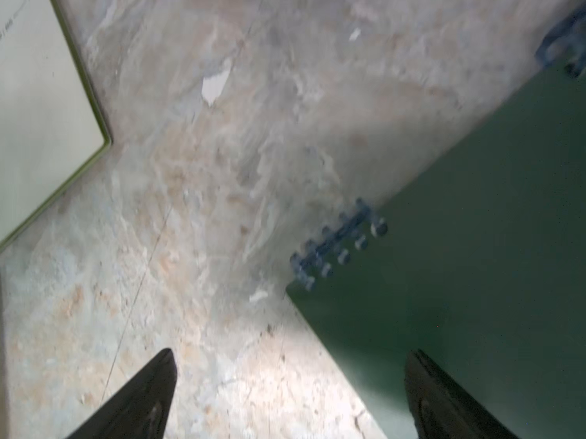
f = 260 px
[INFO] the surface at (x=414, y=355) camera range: 0.093 metres
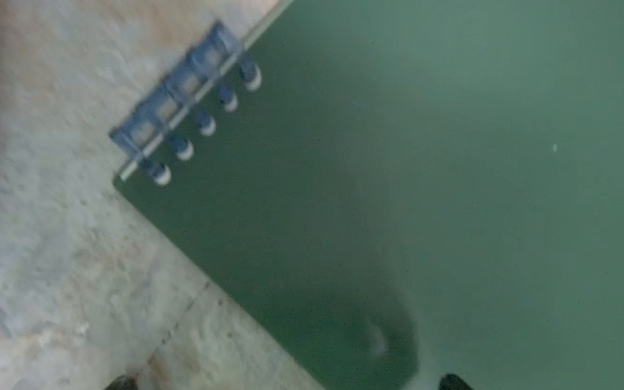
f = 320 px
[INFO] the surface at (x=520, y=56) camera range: 0.122 metres
